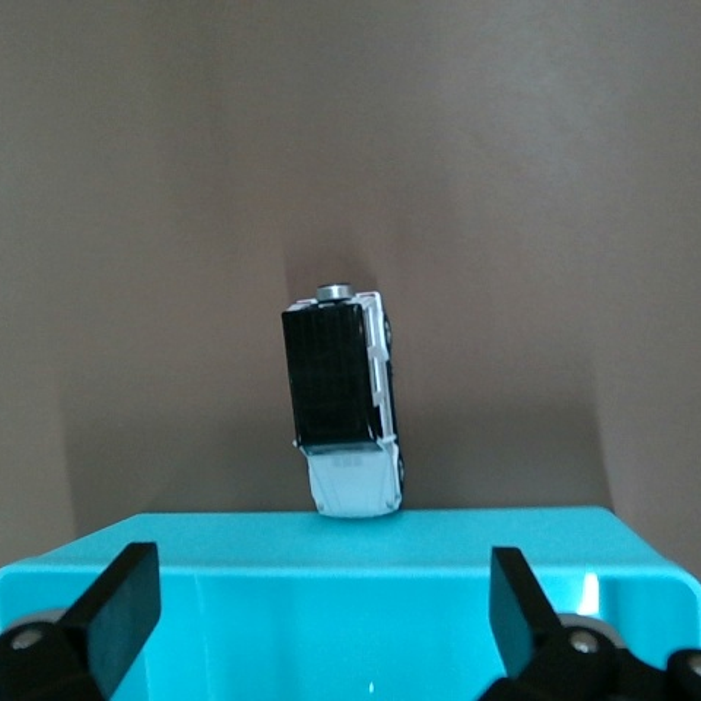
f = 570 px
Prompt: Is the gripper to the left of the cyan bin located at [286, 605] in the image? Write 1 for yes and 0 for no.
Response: 0

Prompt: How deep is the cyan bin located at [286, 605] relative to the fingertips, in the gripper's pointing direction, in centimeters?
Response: 11.1 cm.

